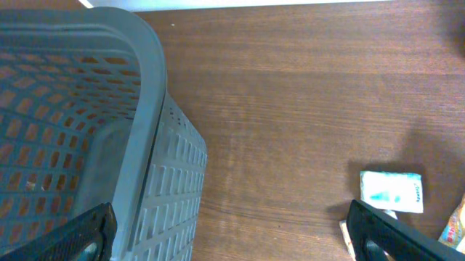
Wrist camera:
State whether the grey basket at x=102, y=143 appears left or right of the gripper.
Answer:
Left
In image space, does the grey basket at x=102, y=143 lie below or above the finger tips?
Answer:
Above
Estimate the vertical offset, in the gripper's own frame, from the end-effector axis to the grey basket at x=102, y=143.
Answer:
0.14 m down
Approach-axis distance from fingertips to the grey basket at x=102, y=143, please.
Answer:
0.31 m
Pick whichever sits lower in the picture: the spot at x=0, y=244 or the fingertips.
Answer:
The spot at x=0, y=244
